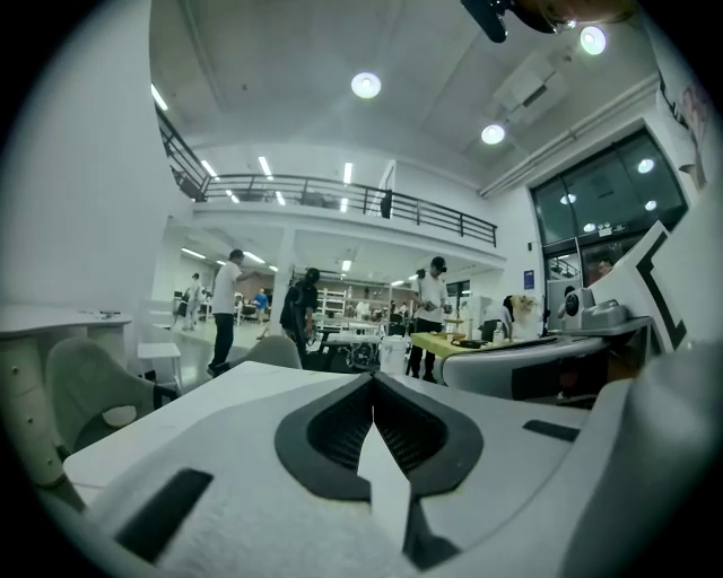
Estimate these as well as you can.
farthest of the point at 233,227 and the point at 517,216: The point at 517,216.
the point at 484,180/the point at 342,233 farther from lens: The point at 484,180.
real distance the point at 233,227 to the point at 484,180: 7.36 metres.
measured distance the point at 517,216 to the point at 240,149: 8.46 metres.
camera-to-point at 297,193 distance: 3.42 metres.
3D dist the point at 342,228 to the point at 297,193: 1.46 metres.
